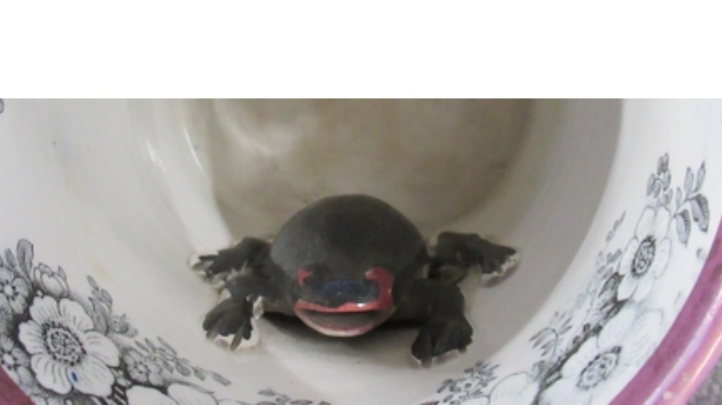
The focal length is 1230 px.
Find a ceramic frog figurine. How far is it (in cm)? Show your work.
Location: (352, 275)
Endpoints: (205, 275), (516, 262)
Apparent size = √((516 − 205)² + (275 − 262)²) = 311 px
Actual size ≈ 8.0 cm
Depth = focal length × actual size ÷ apparent size = 1230 × 8.0 ÷ 311 = 31.6 cm
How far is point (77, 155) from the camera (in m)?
0.303
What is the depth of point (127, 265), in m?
0.301
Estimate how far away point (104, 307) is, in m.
0.286
